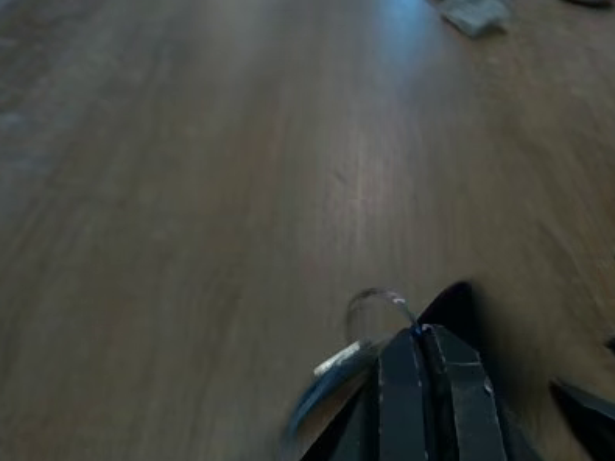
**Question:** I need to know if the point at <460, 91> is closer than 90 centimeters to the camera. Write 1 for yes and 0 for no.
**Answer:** 1

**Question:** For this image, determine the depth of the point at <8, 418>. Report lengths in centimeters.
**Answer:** 23.9

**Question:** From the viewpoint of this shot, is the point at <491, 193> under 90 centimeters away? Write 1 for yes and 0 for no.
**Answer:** 1

